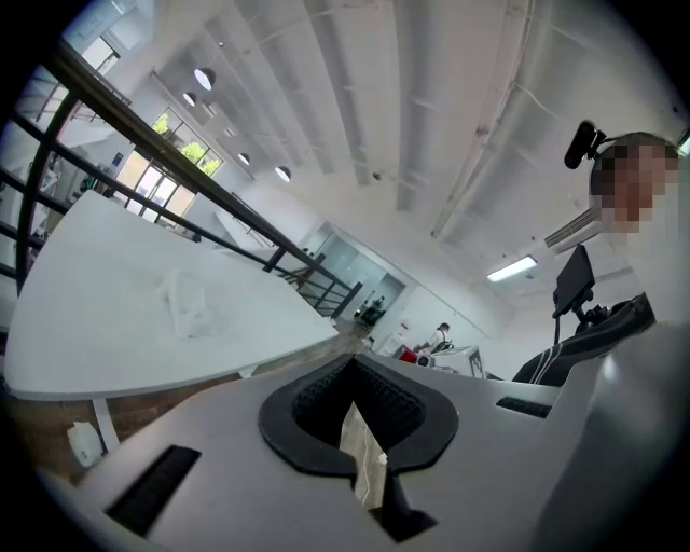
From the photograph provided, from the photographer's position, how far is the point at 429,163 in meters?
2.712

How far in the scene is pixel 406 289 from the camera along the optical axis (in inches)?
231.27

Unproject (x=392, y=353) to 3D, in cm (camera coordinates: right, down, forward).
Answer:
(105.0, 187.7, 360.0)

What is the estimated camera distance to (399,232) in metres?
4.541

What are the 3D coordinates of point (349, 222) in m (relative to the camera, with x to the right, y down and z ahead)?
(0.028, -1.624, 4.931)

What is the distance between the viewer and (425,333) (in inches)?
143.86

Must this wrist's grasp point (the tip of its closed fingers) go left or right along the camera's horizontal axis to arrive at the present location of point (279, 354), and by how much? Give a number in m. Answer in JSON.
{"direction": "left", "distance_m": 0.227}

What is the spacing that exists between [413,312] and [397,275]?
7.148 feet

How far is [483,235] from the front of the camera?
2.945 meters

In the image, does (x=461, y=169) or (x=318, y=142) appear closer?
(x=461, y=169)

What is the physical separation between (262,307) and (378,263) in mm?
5600

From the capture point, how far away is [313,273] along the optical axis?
199.44 inches

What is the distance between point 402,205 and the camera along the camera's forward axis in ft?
14.561

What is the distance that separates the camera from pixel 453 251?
410.1 cm

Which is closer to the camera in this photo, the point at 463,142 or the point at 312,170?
the point at 463,142

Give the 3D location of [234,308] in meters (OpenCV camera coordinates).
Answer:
(-0.390, 0.117, 0.483)

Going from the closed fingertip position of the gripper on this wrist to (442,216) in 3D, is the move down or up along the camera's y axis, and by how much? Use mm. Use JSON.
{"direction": "up", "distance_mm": 1389}

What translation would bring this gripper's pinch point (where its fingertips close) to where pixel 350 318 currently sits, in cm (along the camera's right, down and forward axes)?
(6.6, 159.5, 585.6)

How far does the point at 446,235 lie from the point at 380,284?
298.9 centimetres

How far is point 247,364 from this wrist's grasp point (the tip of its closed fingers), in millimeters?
376

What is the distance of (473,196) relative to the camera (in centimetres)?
243.6

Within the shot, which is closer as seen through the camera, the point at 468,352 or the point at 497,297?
the point at 468,352

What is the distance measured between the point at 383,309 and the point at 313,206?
449.6cm

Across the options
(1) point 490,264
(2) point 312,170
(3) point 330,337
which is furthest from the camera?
(2) point 312,170

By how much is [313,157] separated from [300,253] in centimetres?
511.5

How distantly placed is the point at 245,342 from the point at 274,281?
2.380ft

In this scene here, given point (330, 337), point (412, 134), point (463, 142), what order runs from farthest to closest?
point (412, 134) > point (463, 142) > point (330, 337)
